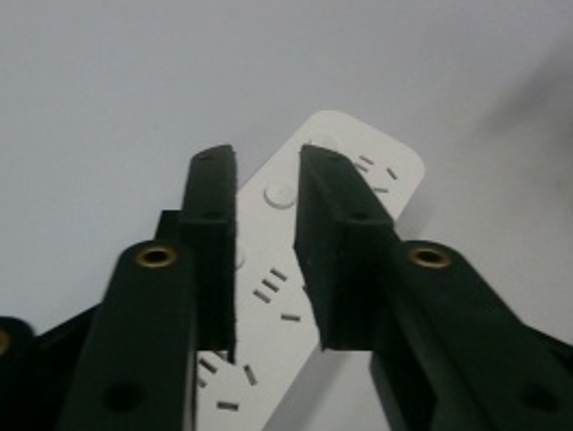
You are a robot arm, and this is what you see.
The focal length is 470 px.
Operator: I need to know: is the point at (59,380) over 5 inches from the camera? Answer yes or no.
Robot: No.
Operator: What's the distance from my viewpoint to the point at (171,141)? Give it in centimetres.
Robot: 27.5 centimetres.
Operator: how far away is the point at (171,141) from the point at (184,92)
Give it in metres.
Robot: 0.046 metres.
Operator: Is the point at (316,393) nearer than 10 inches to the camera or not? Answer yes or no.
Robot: Yes.
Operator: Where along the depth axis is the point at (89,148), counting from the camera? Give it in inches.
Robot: 10.3 inches.
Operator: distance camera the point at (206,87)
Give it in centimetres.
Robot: 30.9 centimetres.
